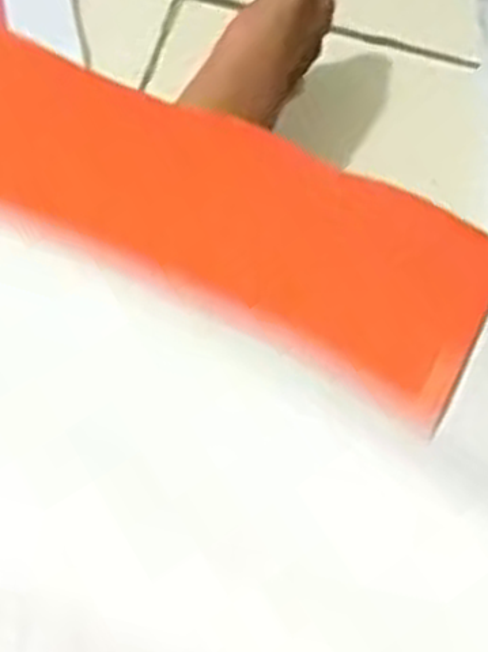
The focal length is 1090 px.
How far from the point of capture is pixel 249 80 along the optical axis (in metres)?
0.626

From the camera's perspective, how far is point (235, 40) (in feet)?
2.037

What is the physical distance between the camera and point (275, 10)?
0.622 m

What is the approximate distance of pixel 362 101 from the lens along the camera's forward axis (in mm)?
711

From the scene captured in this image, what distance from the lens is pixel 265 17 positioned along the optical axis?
24.43 inches

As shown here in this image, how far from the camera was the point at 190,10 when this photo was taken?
729mm

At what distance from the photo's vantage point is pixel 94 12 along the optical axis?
0.736 meters
